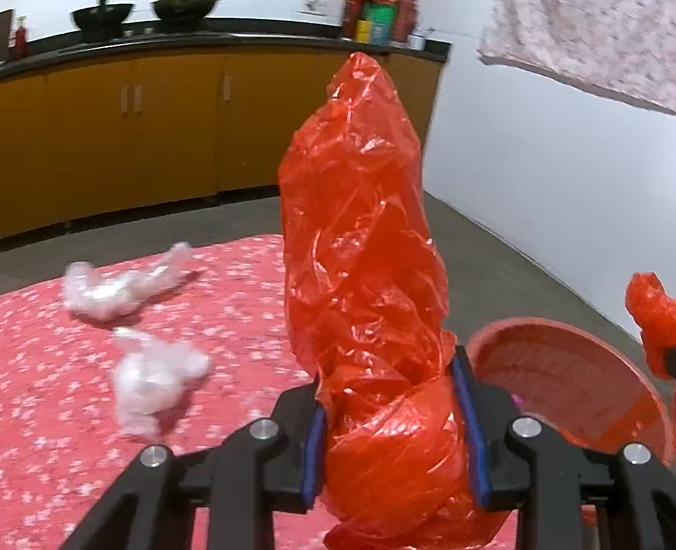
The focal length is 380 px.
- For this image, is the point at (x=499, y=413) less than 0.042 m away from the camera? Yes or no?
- no
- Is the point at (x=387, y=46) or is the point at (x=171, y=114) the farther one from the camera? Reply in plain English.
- From the camera's viewpoint, the farther of the point at (x=387, y=46) and the point at (x=171, y=114) is the point at (x=387, y=46).
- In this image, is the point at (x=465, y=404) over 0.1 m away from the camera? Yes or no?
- no
